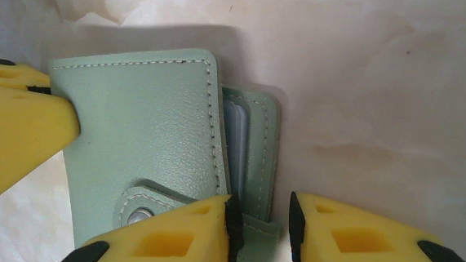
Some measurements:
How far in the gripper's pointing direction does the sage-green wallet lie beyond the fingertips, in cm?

2.1cm

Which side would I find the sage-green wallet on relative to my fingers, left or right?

left

